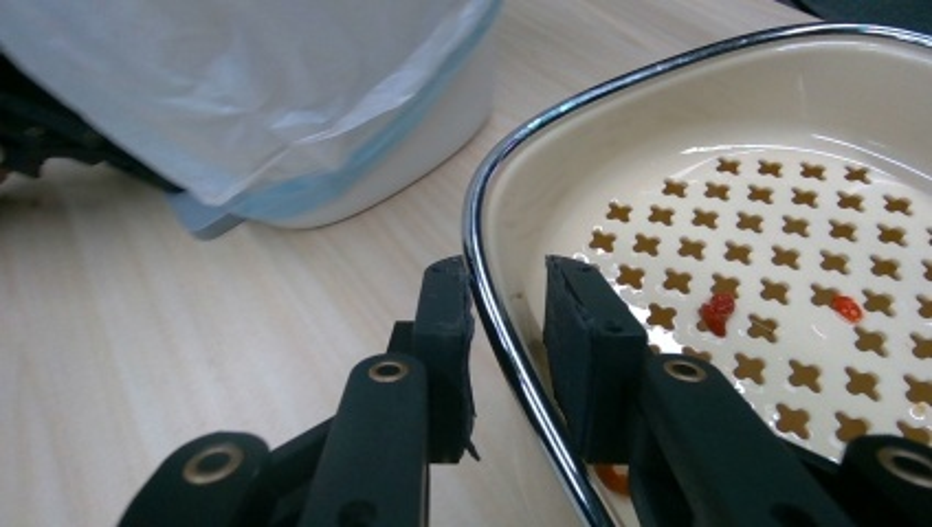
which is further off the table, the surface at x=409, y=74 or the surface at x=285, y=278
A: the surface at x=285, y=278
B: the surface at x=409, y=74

B

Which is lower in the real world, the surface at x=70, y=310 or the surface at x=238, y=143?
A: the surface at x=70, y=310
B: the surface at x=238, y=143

A

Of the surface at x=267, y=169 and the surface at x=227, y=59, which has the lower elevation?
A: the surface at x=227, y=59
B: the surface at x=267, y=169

B

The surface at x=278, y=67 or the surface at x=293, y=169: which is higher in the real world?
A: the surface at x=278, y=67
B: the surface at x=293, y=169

A

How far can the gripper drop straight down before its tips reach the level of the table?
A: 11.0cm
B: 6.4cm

A

